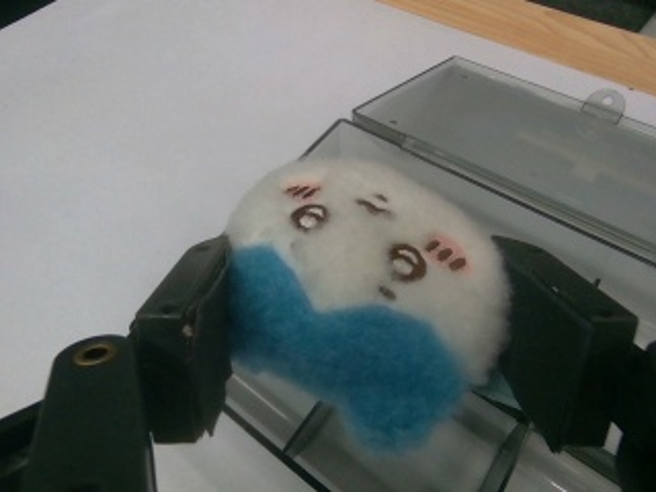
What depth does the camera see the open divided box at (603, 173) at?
Estimated at 0.233 m.
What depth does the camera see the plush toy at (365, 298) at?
Estimated at 0.069 m.
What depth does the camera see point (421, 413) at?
Estimated at 0.069 m.
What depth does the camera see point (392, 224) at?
Estimated at 0.074 m.
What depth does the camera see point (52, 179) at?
Estimated at 0.244 m.
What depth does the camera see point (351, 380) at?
Estimated at 0.069 m.
